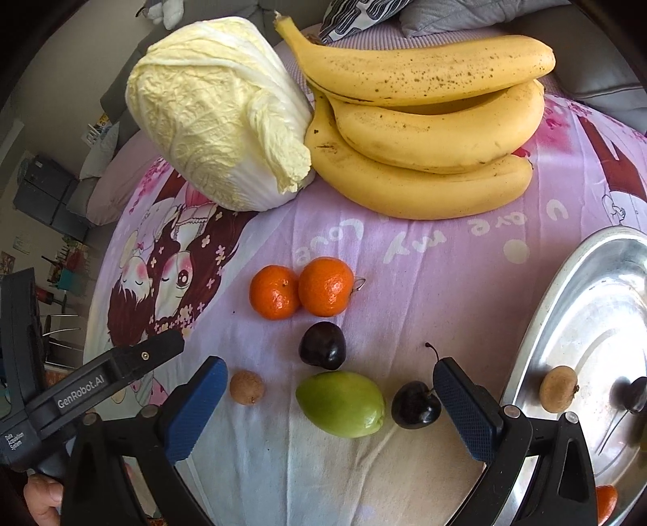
The real-world distance between pixel (288, 333) and pixel (459, 399) is approximately 5 in.
The depth at pixel (430, 399) is 4 in.
Pixel (288, 333) has a depth from the camera of 7 in.
Comparing pixel (459, 399) and pixel (387, 235), the smaller distance from the camera belongs to pixel (459, 399).
Of pixel (264, 445) and pixel (410, 140), the one farther from the camera is pixel (264, 445).
Relative to the camera, pixel (356, 458) sits at a depth of 5 in.
Going straight from pixel (264, 445) to pixel (430, 399) covers 5 in.
